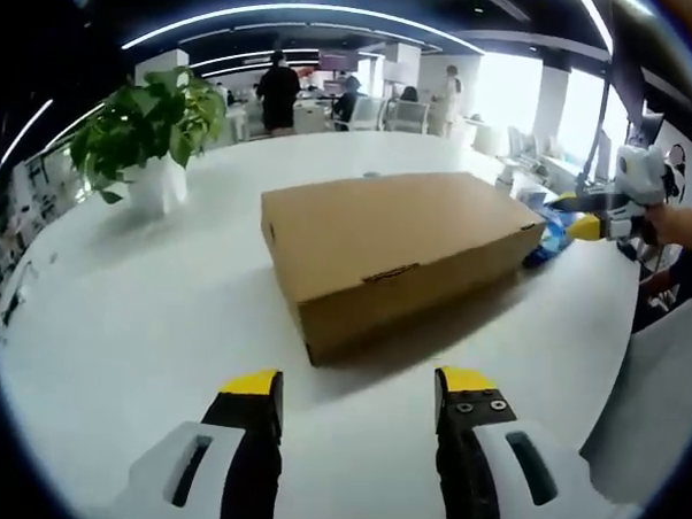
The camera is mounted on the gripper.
1. Give me the depth of the surface at (401, 69). In inches, please.
110.6
2. Is the surface at (253, 132) located more distant from the camera compared to the surface at (385, 304)?
Yes
3. Estimate depth: the surface at (239, 221). In inches, please.
14.5
4. nearer the camera? the surface at (192, 199) or the surface at (305, 146)
surface at (192, 199)
5. So how far away from us is the surface at (329, 97) in this picture (inches)?
105.7
